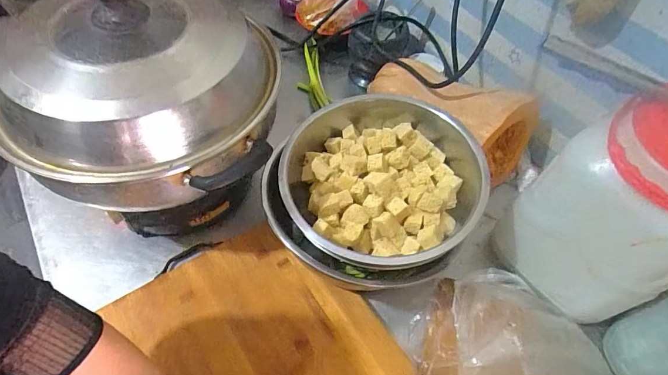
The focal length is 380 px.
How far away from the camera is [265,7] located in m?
1.067

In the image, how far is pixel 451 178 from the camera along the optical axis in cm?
53.9

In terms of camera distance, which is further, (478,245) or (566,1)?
(478,245)

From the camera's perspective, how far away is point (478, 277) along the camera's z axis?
524 millimetres

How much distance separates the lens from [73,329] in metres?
0.327

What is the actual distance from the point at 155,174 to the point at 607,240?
0.504m

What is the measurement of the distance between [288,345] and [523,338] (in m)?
0.285

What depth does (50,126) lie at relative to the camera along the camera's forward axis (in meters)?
0.379

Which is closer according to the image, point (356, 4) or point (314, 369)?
point (314, 369)

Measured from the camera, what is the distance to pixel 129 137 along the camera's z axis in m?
0.387

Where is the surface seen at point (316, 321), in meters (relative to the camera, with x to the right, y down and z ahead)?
(-0.026, 0.188, 0.529)

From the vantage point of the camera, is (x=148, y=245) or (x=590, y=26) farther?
(x=148, y=245)

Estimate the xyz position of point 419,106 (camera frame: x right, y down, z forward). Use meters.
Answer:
(0.126, -0.118, 0.570)

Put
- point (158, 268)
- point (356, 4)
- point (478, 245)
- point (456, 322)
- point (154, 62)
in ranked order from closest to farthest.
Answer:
point (154, 62)
point (456, 322)
point (158, 268)
point (478, 245)
point (356, 4)

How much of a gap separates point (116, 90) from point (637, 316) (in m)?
0.674

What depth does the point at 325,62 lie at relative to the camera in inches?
36.41

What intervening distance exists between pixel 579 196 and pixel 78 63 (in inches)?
22.59

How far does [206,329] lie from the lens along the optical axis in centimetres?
50.4

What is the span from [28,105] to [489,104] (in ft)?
1.885

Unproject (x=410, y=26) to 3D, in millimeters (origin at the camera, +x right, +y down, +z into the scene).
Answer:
(148, -316, 765)

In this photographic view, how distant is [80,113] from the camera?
1.236 ft

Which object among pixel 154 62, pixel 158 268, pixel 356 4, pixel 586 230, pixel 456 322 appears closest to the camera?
pixel 154 62

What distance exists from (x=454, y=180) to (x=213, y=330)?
1.276ft
